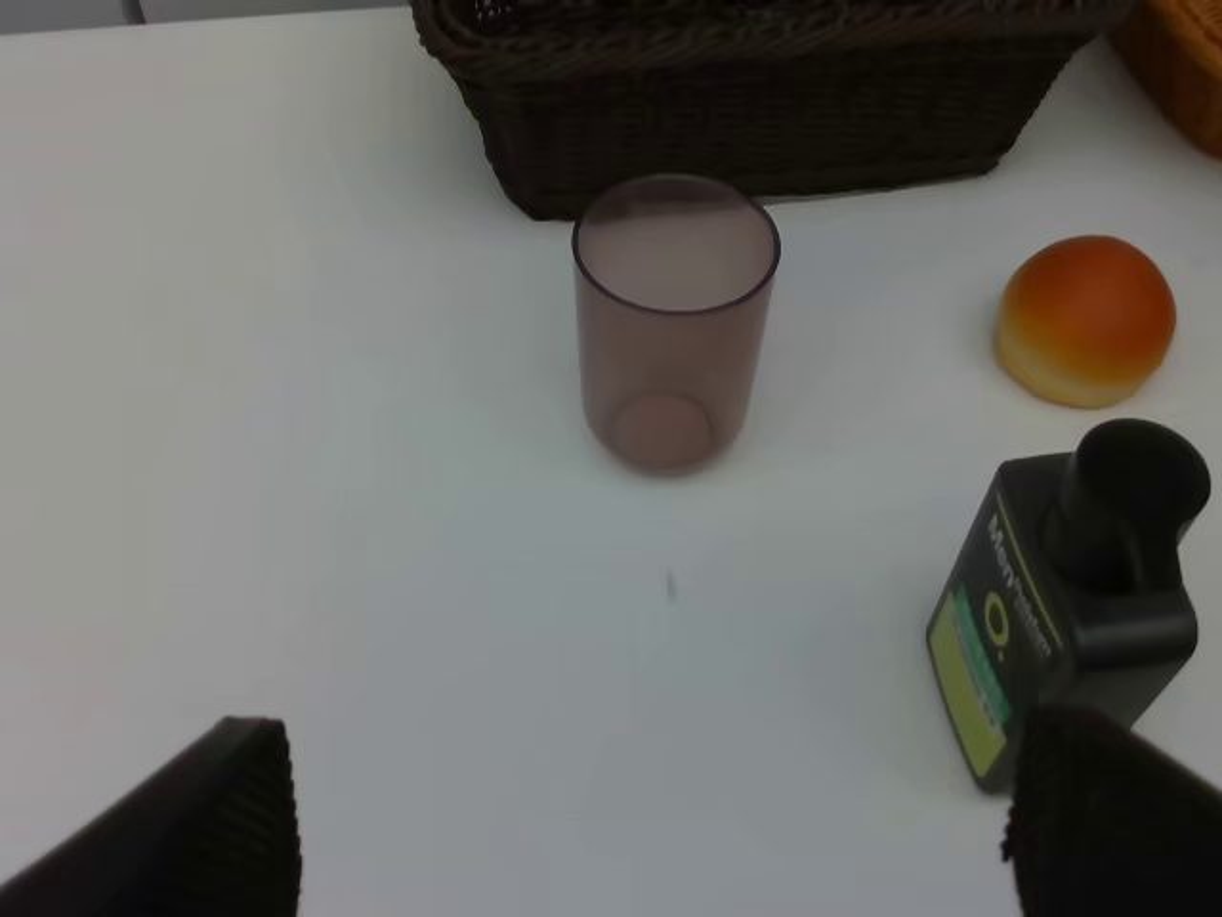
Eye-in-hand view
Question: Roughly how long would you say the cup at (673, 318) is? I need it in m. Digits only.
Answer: 0.106

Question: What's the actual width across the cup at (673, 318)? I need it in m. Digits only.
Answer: 0.062

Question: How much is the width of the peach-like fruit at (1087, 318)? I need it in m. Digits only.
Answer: 0.064

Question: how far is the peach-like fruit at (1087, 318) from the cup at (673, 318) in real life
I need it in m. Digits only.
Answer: 0.174

